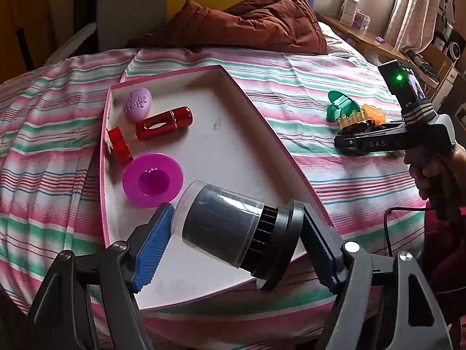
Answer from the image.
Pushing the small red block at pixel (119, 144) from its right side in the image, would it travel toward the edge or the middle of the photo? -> the edge
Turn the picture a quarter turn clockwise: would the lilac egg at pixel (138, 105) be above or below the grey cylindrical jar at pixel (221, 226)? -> above
